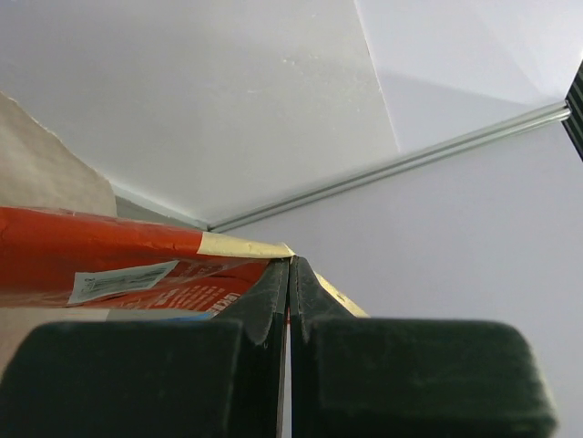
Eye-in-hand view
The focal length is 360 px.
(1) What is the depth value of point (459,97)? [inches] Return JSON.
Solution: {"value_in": 28}
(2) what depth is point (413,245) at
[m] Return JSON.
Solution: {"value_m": 0.85}
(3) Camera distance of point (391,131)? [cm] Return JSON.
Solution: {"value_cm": 79}
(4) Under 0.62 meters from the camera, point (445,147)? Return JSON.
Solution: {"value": false}
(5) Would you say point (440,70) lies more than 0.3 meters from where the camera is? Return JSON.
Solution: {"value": true}
